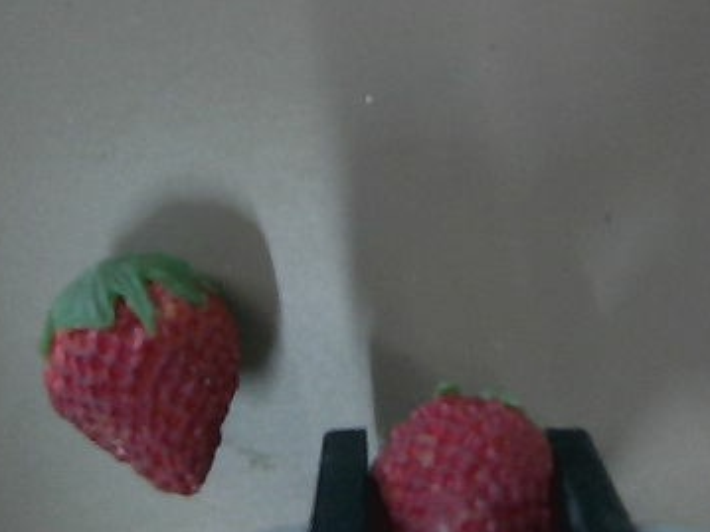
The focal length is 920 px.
The end effector reaches the small red strawberry at (139, 347) with its fingertips after moving 5.0 centimeters to the left, 3.0 centimeters up and 1.5 centimeters back.
